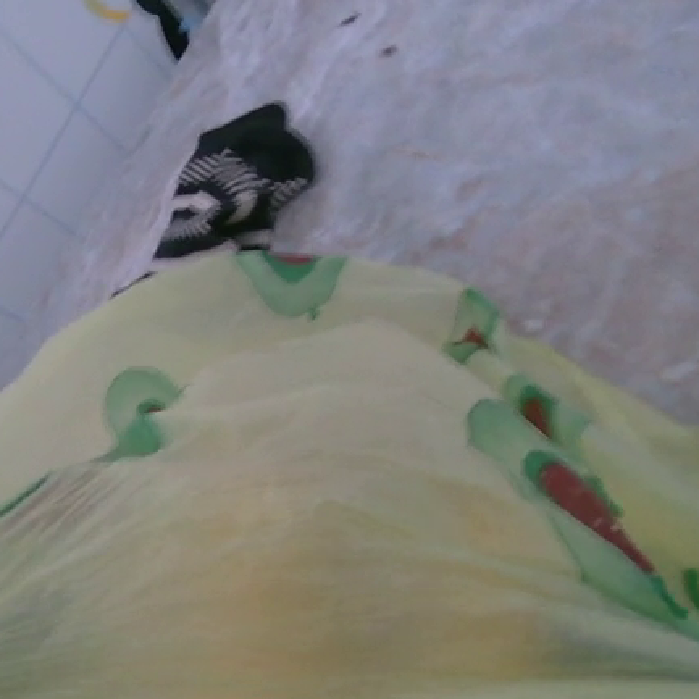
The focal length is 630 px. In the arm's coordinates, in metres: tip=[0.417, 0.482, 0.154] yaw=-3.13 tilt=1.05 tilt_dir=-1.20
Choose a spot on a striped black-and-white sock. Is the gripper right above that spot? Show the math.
Striped black-and-white sock: pixel (231, 170)
Where the gripper would land: (540, 673)
Error right in the picture ≈ -0.123 m
Error up in the picture ≈ 0.275 m
Picture right, in the arm's axes = (cos(yaw), sin(yaw)) = (cos(-3.13), sin(-3.13)) = (-1.000, -0.012)
Picture up, in the arm's axes = (-sin(yaw), cos(yaw)) = (0.012, -1.000)
Move = error right × picture right + error up × picture up = -0.123 × (-1.000, -0.012) + 0.275 × (0.012, -1.000) = (0.126, -0.274) m
Goal = tip + move = (0.417, 0.482) + (0.126, -0.274) = (0.543, 0.208) m
Length of the move = √(0.126² + (-0.274)²) = 0.302 m
Lined up (within 0.02 m)? 0.302 ≥ 0.02, so no
